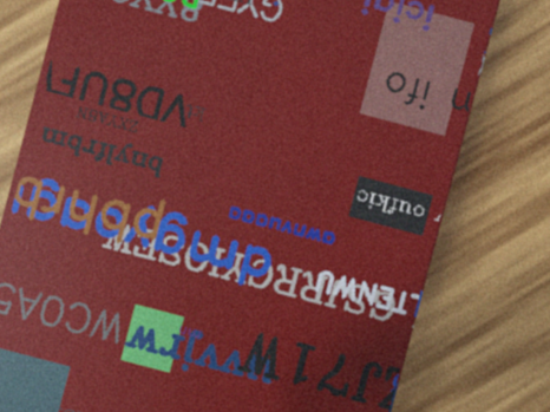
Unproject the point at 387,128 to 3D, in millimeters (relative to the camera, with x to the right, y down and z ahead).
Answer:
(34, -24, 198)

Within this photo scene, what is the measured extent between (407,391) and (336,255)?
5.8 centimetres

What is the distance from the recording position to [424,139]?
19.8 cm

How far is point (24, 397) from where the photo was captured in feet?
0.648

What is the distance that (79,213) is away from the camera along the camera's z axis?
0.195m

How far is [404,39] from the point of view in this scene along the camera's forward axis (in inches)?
7.74

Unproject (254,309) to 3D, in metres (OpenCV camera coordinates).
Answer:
(-0.006, 0.031, 0.199)

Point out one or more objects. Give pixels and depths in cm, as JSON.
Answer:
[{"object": "book", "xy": [217, 195], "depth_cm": 19.7}]

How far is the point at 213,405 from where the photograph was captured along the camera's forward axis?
0.200 meters

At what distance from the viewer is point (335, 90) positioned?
0.197 m

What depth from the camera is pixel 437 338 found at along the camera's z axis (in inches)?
8.72

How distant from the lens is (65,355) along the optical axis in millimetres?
197
